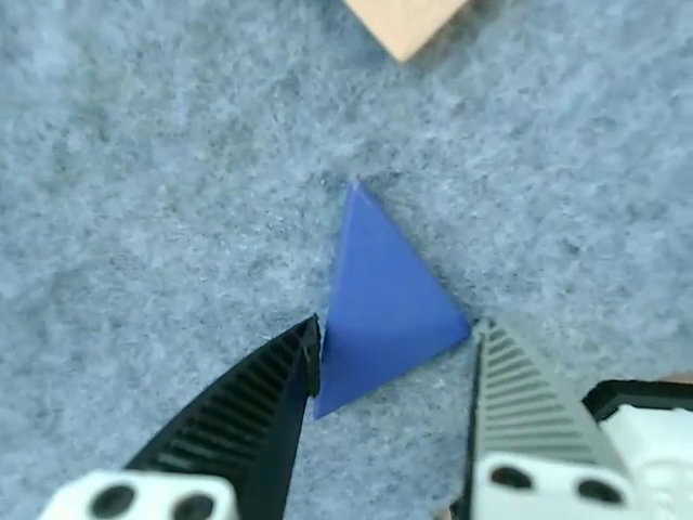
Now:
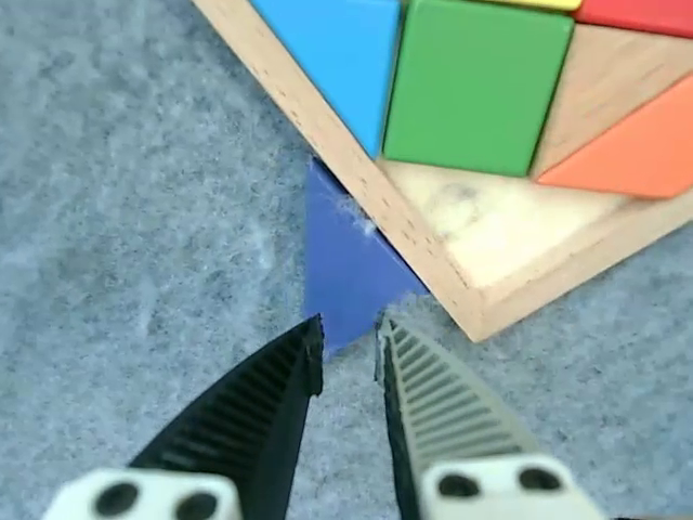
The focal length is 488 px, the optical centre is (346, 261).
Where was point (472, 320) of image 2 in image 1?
[396, 29]
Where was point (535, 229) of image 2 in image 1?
out of view
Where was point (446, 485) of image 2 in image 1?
on the gripper
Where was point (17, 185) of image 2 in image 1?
out of view
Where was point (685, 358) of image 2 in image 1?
out of view
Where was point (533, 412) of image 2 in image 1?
[522, 211]
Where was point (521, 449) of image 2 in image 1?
on the gripper
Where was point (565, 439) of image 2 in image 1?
[577, 253]
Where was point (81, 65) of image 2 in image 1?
out of view
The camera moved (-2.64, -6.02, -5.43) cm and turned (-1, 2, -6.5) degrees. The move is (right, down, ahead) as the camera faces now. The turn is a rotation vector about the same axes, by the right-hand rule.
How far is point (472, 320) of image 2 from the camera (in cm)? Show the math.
Match in image 1: (396, 29)
Lens distortion: small
Without the rotation = (396, 29) rotated by (1, -2, 6.5) degrees = (406, 26)
Disparity in y = 26 − 320 = -294 px
Pixels from centre = 26 − 261 = -235 px
Depth = (focal length × move down − pixels from centre × move ahead) / disparity = (488 × (-6.02) − (-235) × (-5.43)) / (-294) = (-2937.76 − 1276.05) / (-294) = -4213.81 / (-294) = 14.3 cm
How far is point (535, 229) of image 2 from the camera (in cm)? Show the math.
Match in image 1: out of view, so can't triangulate
Depth ≈ 13.5 cm
